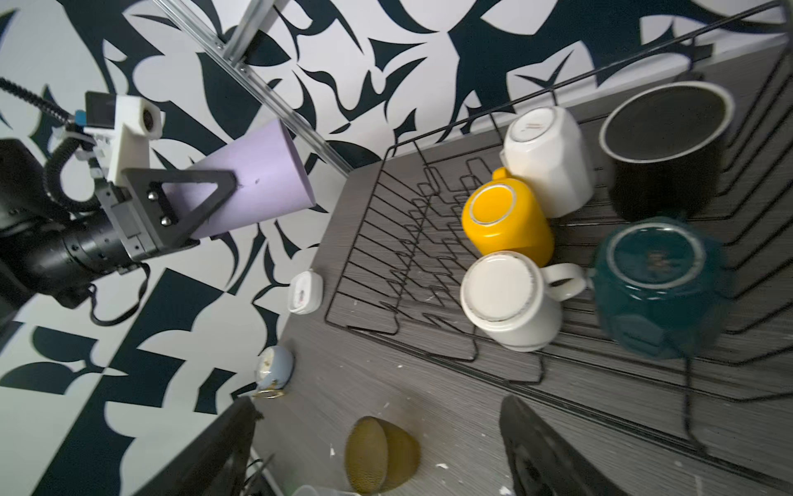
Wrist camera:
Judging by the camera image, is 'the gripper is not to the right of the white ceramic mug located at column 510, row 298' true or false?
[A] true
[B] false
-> A
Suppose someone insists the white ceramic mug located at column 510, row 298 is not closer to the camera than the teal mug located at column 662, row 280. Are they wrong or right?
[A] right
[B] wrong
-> A
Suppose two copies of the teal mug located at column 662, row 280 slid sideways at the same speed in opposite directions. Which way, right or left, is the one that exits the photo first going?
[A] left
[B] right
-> B
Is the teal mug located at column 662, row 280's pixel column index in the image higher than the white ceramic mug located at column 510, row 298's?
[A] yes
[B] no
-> A
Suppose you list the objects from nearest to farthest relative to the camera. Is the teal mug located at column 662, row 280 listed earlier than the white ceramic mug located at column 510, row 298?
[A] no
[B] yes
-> B
